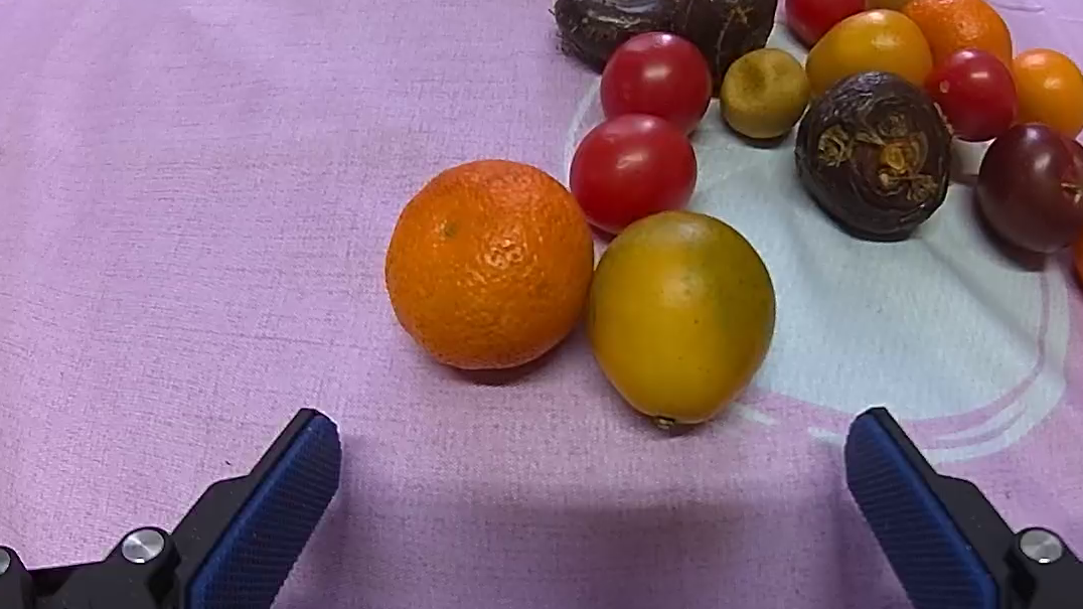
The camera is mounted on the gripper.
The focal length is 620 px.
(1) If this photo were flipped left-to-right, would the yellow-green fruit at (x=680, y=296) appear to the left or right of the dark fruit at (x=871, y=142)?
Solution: right
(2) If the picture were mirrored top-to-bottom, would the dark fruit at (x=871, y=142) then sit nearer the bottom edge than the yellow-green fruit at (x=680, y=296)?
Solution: yes
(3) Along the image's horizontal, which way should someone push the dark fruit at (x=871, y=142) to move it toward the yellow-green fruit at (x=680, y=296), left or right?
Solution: left
